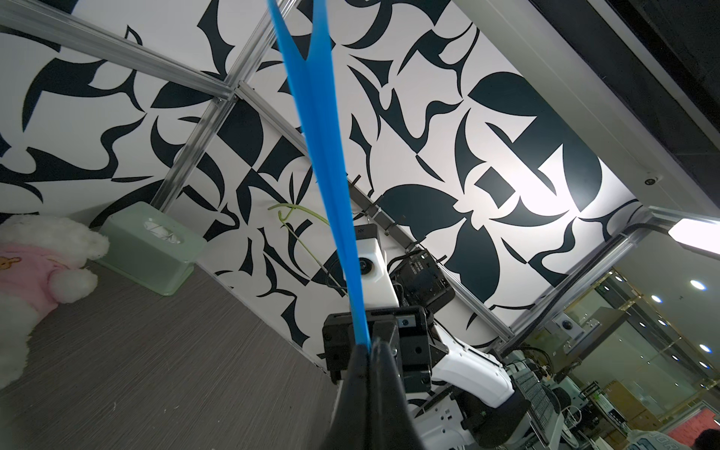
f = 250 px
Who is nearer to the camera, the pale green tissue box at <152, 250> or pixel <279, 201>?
pale green tissue box at <152, 250>
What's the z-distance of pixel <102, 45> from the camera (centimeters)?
38.7
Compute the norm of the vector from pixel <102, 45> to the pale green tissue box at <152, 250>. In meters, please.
0.372
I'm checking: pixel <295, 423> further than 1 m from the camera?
no
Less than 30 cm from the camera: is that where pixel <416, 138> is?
no
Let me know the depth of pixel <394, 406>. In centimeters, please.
6.5
